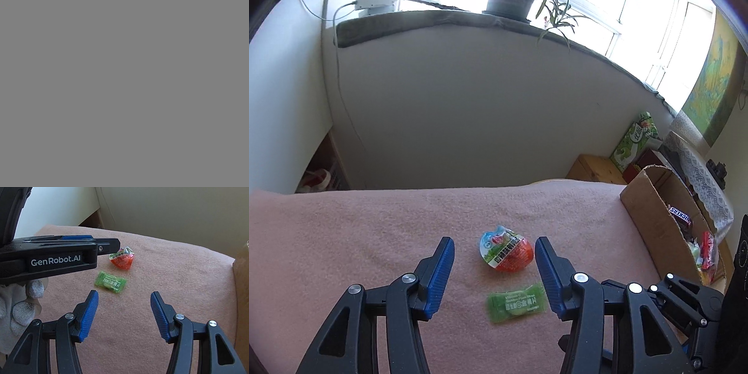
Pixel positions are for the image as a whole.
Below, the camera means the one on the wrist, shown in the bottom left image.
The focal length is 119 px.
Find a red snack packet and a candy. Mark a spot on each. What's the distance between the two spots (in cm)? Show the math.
Red snack packet: at (122, 259), depth ~ 18.3 cm
Candy: at (110, 281), depth ~ 17.2 cm
Gap across the image ~ 3.8 cm
Depth gap = 18.3 - 17.2 = 1.1 cm
Total distance = sqrt(gap across the image**2 + depth gap**2) = sqrt(3.8**2 + 1.1**2) = 4.0 cm
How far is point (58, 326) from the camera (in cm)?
6.2
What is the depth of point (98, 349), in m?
0.115
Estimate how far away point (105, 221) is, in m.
0.764
